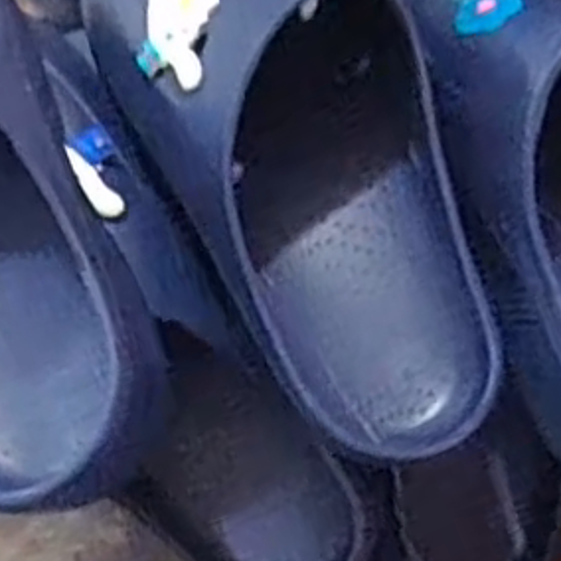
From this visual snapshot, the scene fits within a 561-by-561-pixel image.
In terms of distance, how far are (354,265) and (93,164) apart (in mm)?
112

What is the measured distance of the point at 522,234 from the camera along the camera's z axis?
0.428 meters

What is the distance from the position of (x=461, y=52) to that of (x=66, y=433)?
21.3 centimetres

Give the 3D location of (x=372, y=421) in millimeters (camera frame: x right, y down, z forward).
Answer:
(35, 54, 434)

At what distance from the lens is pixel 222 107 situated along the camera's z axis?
1.378 feet

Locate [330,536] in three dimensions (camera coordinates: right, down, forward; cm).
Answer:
(2.2, 11.2, 48.9)

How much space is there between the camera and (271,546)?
0.493 metres

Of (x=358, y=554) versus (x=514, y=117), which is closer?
(x=514, y=117)

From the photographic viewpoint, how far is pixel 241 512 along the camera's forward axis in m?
0.486

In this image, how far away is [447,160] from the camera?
0.437 m

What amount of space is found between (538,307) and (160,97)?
0.166m

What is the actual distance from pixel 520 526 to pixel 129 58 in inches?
11.03

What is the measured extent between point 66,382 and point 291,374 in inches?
3.31

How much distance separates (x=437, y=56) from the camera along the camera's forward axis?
458mm

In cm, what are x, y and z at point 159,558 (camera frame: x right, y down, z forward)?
(-5.4, 12.3, 49.3)

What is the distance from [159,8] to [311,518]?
22.3cm

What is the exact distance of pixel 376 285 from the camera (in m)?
0.452

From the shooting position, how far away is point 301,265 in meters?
0.456

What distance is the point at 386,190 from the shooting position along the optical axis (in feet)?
1.513
